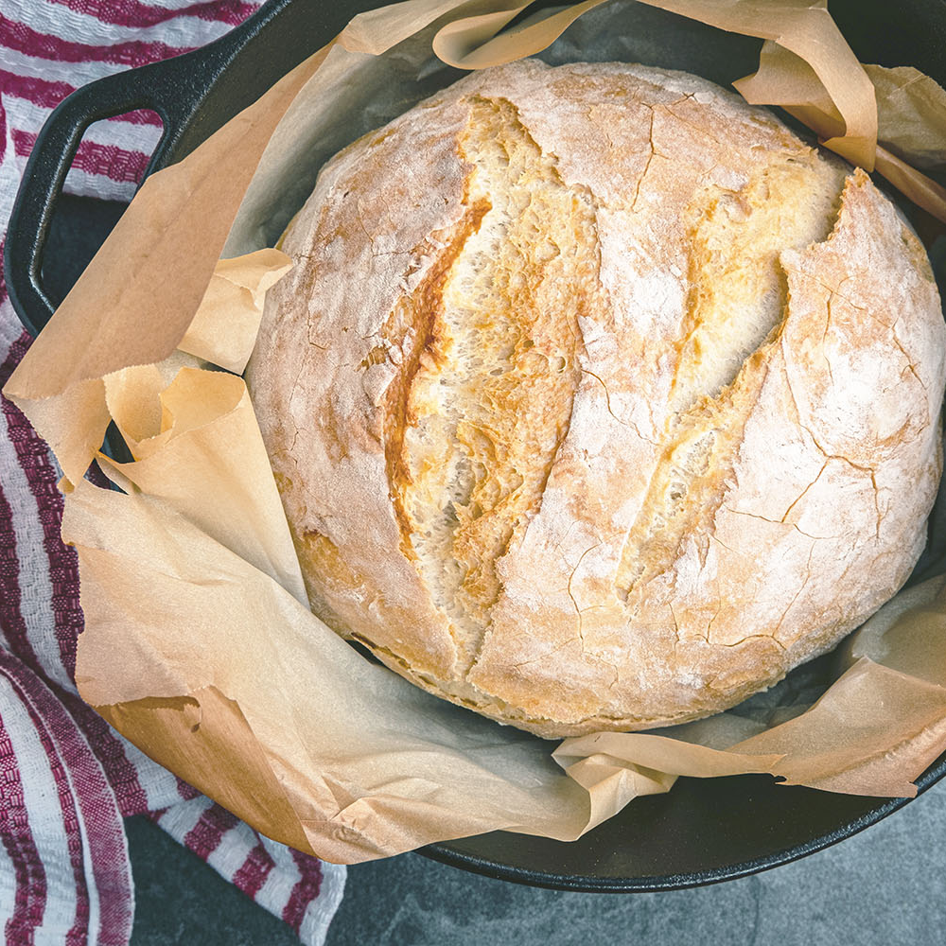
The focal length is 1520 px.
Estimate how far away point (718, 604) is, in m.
0.47
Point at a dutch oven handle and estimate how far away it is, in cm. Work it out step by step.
Location: (61, 151)
Opposite edges: (4, 279), (198, 50)
Size in pixels = √((198 − 4)² + (279 − 50)²) = 300 px
True size ≈ 9.2 cm
Distance = focal length × true size ÷ size in pixels = 1520 × 9.2 ÷ 300 = 46.6 cm
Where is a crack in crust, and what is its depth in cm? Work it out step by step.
Location: (493, 368)
Opposite edges: (459, 668), (513, 107)
Size in pixels = √((513 − 459)² + (668 − 107)²) = 564 px
True size ≈ 17.2 cm
Distance = focal length × true size ÷ size in pixels = 1520 × 17.2 ÷ 564 = 46.4 cm
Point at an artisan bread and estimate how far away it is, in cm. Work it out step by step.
Location: (602, 395)
Opposite edges: (262, 326), (936, 464)
Size in pixels = √((936 − 262)² + (464 − 326)²) = 688 px
True size ≈ 21.2 cm
Distance = focal length × true size ÷ size in pixels = 1520 × 21.2 ÷ 688 = 46.8 cm
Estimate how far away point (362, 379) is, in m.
0.47
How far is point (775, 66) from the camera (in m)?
0.48
